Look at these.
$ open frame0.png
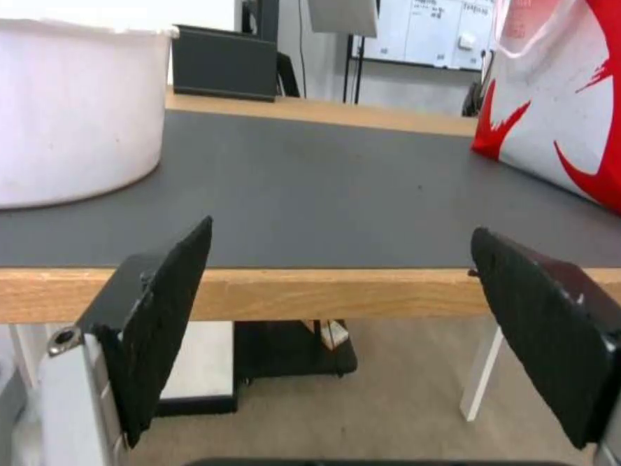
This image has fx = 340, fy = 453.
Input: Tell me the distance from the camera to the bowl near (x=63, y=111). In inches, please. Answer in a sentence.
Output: The distance from the camera to the bowl near (x=63, y=111) is 8.5 in.
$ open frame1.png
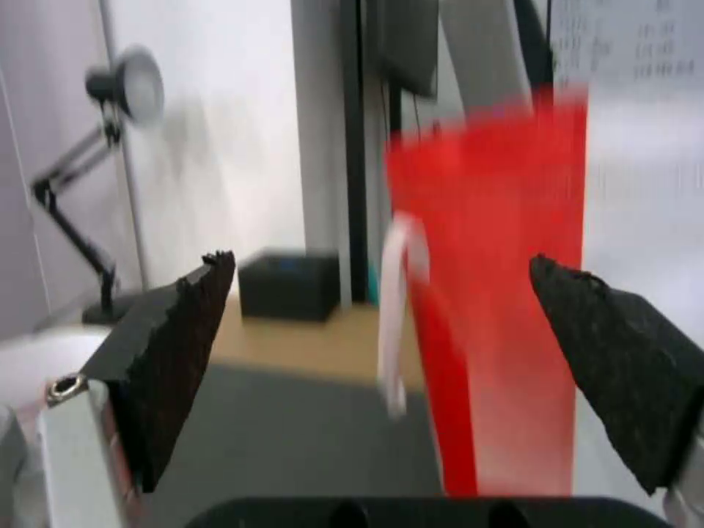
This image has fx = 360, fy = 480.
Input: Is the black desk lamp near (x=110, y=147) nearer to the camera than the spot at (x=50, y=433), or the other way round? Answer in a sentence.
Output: Looking at the spot at (x=50, y=433) and the black desk lamp near (x=110, y=147), what sits nearer the lens is the spot at (x=50, y=433).
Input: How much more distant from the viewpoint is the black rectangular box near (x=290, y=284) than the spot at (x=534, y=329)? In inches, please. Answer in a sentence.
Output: From the camera, the black rectangular box near (x=290, y=284) is more distant than the spot at (x=534, y=329) by 23.8 in.
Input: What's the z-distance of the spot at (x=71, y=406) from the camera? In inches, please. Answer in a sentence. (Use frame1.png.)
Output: The camera sees the spot at (x=71, y=406) at a depth of 2.6 in.
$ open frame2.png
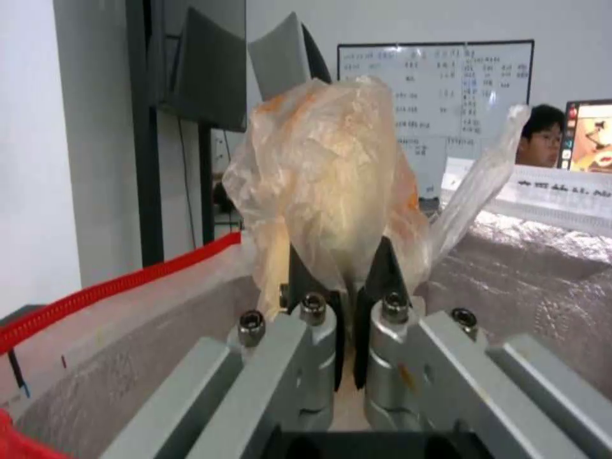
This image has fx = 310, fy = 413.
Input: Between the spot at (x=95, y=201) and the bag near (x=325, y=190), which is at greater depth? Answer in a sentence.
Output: Of the spot at (x=95, y=201) and the bag near (x=325, y=190), the camera is farther from the spot at (x=95, y=201).
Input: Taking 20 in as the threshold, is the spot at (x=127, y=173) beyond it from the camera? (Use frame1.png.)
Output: yes
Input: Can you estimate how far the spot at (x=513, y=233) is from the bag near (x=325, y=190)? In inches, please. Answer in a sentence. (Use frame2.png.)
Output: Between the bag near (x=325, y=190) and the spot at (x=513, y=233), the distance is 7.9 in.
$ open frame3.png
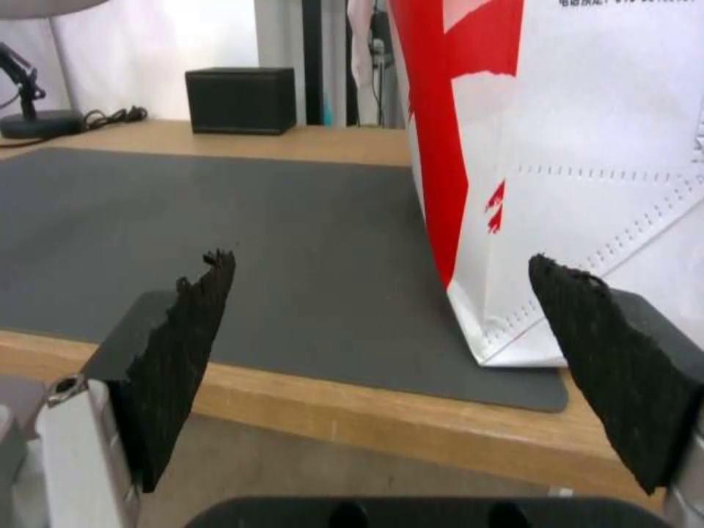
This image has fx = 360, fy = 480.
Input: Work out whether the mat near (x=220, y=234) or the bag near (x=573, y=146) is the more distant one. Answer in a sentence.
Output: Of the mat near (x=220, y=234) and the bag near (x=573, y=146), the more distant from the viewpoint is the mat.
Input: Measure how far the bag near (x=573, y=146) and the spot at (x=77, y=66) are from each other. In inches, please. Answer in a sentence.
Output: Between the bag near (x=573, y=146) and the spot at (x=77, y=66), the distance is 45.8 in.
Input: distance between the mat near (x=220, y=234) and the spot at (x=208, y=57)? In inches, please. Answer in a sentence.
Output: distance from the mat near (x=220, y=234) to the spot at (x=208, y=57) is roughly 24.2 in
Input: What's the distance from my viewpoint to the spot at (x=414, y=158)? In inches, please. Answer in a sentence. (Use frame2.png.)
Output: The spot at (x=414, y=158) has a depth from the camera of 108.2 in.
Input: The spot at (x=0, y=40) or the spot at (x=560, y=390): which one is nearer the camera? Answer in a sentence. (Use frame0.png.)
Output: Between the spot at (x=0, y=40) and the spot at (x=560, y=390), the one closer to the camera is the spot at (x=560, y=390).
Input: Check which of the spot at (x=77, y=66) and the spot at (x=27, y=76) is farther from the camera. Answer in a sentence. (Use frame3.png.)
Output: Looking at the spot at (x=77, y=66) and the spot at (x=27, y=76), the one further back is the spot at (x=77, y=66).
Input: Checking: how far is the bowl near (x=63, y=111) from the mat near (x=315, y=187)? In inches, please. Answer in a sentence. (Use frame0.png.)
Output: The distance of the bowl near (x=63, y=111) from the mat near (x=315, y=187) is about 8.0 in.
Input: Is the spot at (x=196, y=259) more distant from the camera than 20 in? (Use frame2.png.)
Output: no
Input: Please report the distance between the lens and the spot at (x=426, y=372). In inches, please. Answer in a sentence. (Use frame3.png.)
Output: Seen from the camera, the spot at (x=426, y=372) lies at a depth of 9.1 in.
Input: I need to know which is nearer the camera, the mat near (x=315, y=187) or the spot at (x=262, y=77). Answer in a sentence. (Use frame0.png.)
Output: For the mat near (x=315, y=187) versus the spot at (x=262, y=77), closer to the camera is the mat near (x=315, y=187).
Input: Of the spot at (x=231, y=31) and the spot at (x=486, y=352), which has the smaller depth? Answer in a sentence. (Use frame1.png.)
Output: From the camera's viewpoint, the closer of the spot at (x=231, y=31) and the spot at (x=486, y=352) is the spot at (x=486, y=352).
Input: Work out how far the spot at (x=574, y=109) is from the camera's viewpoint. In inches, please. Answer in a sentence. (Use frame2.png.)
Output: Seen from the camera, the spot at (x=574, y=109) lies at a depth of 40.2 in.
